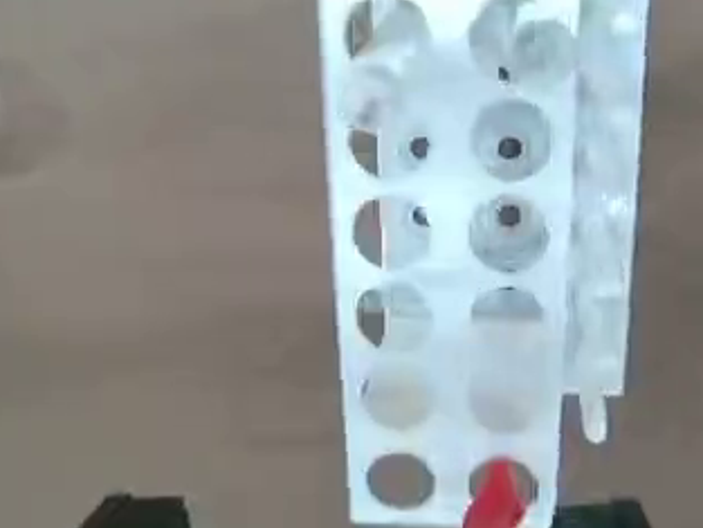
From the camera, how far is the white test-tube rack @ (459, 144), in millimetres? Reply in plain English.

Measured from the camera, the white test-tube rack @ (459, 144) is 240 millimeters away.

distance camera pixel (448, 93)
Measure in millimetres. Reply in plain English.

Seen from the camera, pixel (448, 93) lies at a depth of 235 millimeters.

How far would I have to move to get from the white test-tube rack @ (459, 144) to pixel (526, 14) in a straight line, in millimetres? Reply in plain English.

The segment joining the white test-tube rack @ (459, 144) and pixel (526, 14) has a length of 40 millimeters.

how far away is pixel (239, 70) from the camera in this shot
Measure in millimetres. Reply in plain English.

From where the picture was taken, pixel (239, 70) is about 346 millimeters away.

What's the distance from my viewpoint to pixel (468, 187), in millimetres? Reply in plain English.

From the viewpoint of this photo, pixel (468, 187) is 244 millimeters away.

